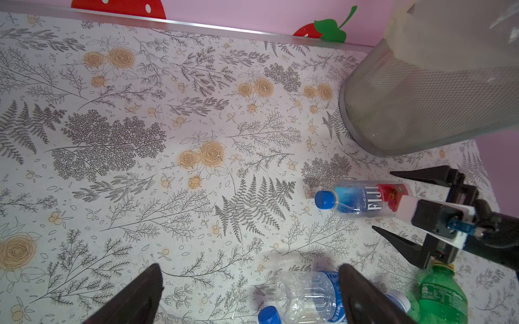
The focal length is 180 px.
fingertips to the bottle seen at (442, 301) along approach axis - 12.4cm
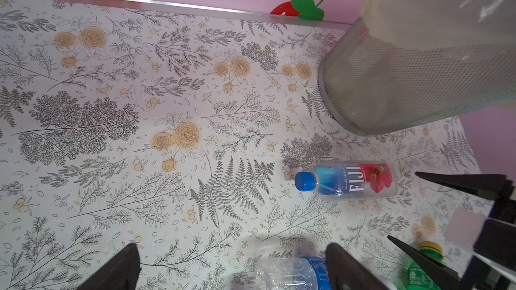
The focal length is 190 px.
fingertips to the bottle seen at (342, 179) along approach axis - 18.2cm
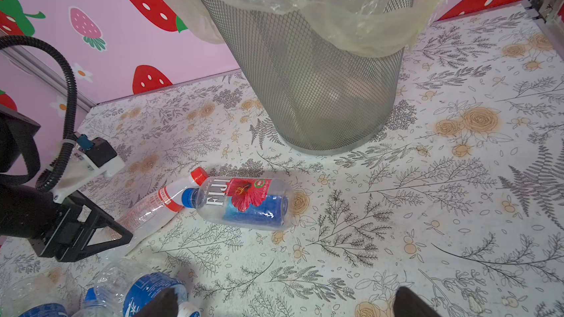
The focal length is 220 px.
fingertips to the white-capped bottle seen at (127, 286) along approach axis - 14.5cm
